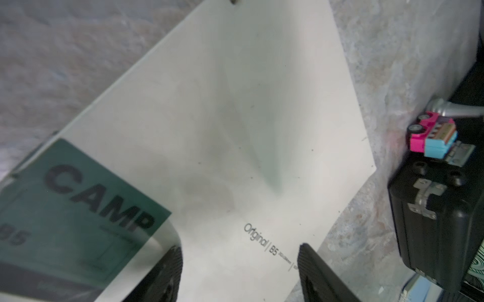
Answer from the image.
the green label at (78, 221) is the destination; in depth from the camera, the black case at (439, 243) goes closer
Relative to the gripper, the black case at (439, 243) is on the right.
Measured against the green label, the black case at (439, 243) falls to the right in the image.
